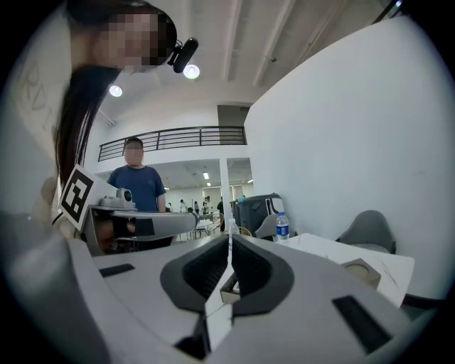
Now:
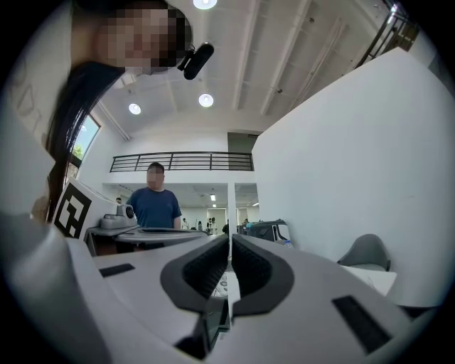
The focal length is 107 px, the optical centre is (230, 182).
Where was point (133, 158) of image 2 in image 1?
[119, 143]
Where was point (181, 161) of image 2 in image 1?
[169, 139]
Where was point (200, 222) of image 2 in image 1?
[196, 202]
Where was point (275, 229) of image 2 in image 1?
[269, 203]
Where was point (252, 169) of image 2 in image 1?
[245, 143]
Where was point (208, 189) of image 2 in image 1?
[200, 167]
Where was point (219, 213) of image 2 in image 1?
[214, 192]
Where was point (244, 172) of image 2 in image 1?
[237, 146]
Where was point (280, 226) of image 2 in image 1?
[274, 200]
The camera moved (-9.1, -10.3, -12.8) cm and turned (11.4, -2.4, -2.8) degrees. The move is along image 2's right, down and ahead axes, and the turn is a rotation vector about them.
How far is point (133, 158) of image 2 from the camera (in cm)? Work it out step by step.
Same point in image 1: (119, 143)
Lens distortion: too large to triangulate
Depth by eye ≈ 326.5 cm
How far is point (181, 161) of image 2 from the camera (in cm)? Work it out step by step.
Same point in image 1: (169, 139)
Lens distortion: too large to triangulate
Depth by eye ≈ 344.6 cm
